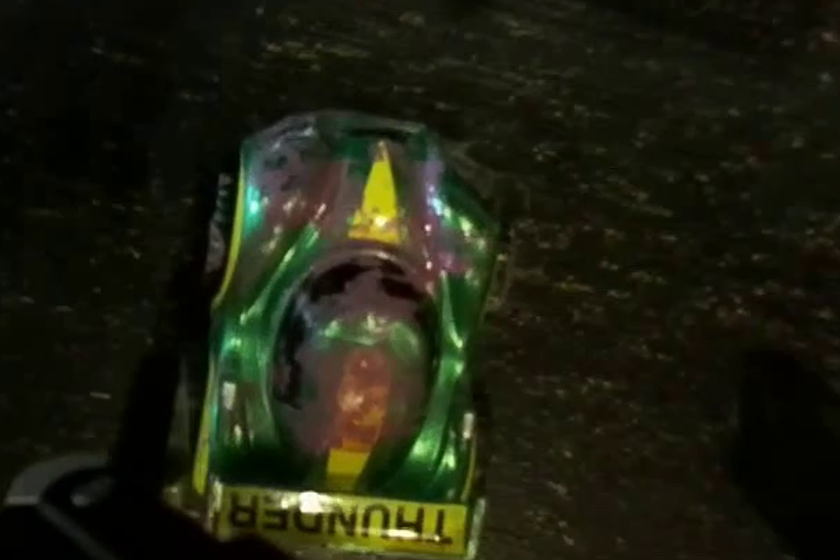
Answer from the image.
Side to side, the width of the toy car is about 5 cm.
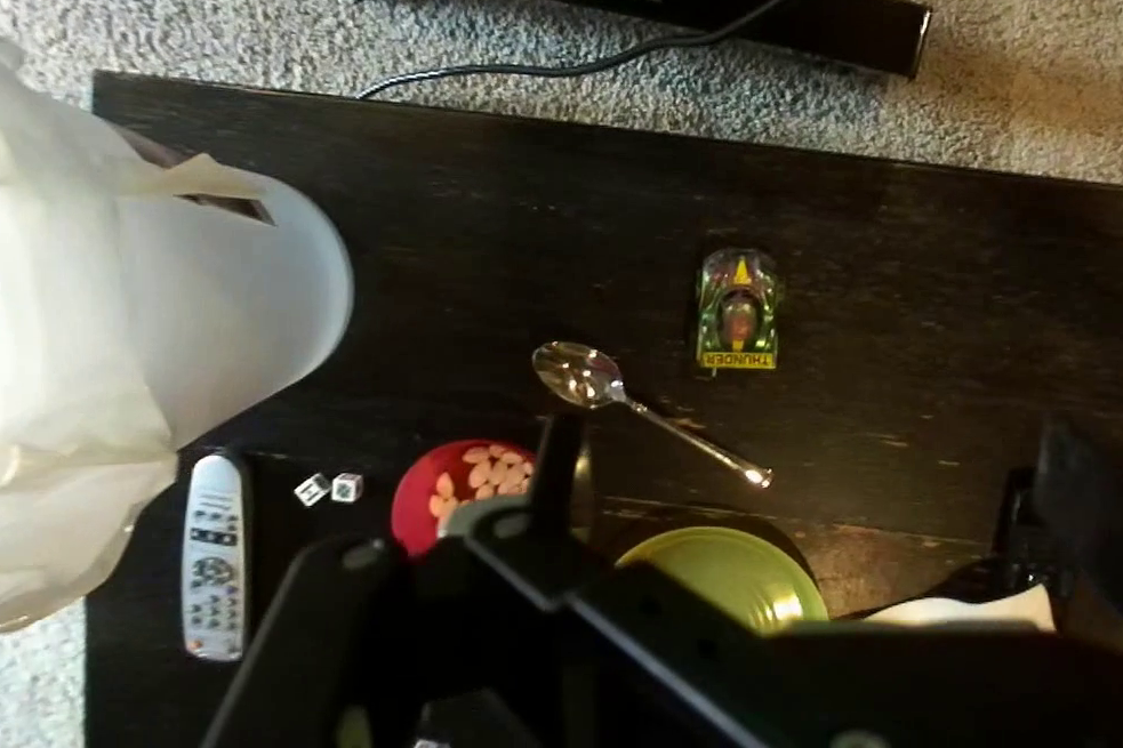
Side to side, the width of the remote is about 5 cm.
